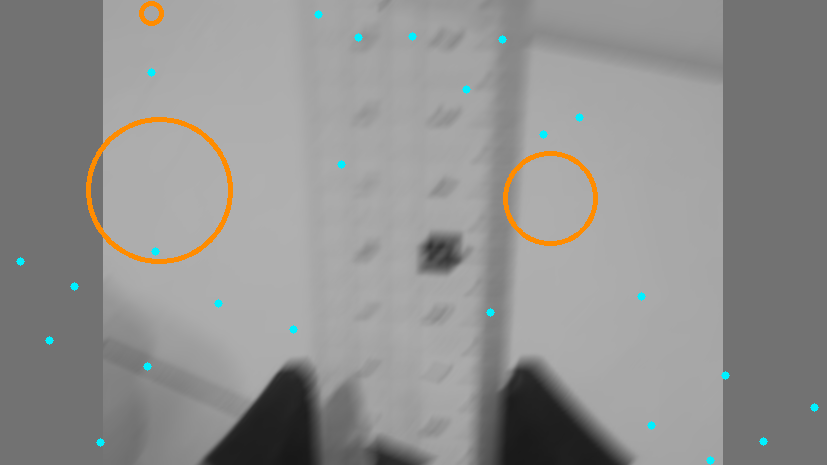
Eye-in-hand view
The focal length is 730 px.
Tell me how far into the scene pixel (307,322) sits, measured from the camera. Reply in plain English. Maybe 14.7 inches.
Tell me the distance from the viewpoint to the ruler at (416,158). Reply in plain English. Somewhere near 4.1 inches.
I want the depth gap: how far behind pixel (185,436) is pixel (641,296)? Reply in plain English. Pixel (641,296) is farther by 3.8 inches.
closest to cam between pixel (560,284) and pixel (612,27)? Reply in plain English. Pixel (560,284) is closer to the camera.
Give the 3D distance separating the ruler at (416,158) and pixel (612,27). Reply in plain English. ~27.8 inches
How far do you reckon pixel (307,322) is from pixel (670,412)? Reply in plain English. That's roughly 7.0 inches.
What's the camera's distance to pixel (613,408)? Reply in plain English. I'd estimate 13.1 inches.
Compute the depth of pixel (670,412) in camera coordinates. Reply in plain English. It's roughly 13.1 inches from the lens.
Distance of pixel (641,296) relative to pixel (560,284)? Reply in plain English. It's about 1.8 inches.
